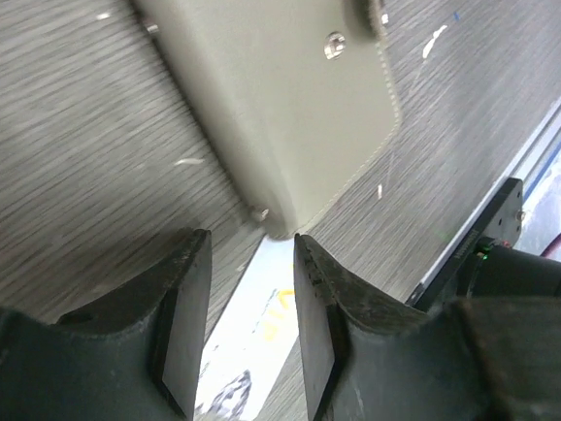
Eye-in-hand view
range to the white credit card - 18.1 centimetres
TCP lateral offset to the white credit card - 0.2 centimetres to the left
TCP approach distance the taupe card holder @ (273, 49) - 3.8 centimetres
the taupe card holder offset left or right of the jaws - 0.8 centimetres to the right
